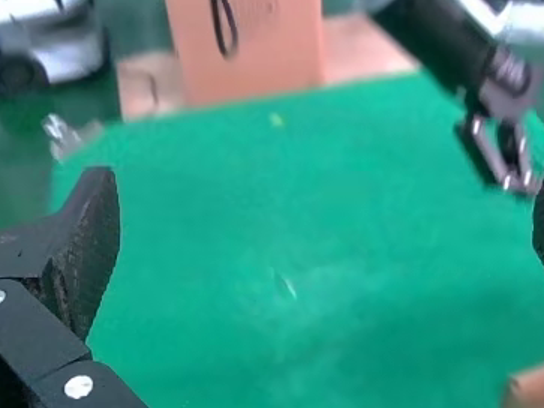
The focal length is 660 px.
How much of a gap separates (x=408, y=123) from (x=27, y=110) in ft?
4.633

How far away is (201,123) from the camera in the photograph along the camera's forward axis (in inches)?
29.73

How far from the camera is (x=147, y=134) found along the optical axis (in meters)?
0.741

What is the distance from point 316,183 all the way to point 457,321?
206 mm

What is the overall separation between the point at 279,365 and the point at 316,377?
0.101 ft

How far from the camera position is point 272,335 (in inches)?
21.41

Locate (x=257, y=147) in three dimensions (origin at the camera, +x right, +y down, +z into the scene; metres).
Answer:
(-0.016, -0.063, 0.720)

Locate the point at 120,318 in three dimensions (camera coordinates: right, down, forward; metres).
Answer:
(-0.126, 0.095, 0.558)

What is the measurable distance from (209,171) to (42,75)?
4.203 ft

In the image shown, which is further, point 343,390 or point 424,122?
point 424,122

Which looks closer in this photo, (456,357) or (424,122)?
(456,357)

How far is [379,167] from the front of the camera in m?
0.695

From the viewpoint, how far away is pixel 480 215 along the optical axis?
2.098 feet

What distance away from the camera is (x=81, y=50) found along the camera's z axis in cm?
178.1

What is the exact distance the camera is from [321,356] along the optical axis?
0.528 m

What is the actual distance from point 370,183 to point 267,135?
13.6cm

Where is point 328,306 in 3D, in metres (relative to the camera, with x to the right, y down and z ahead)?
(0.049, 0.086, 0.562)

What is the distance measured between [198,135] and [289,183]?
0.430 feet

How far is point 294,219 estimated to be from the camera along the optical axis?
639mm

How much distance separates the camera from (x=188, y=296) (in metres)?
0.574
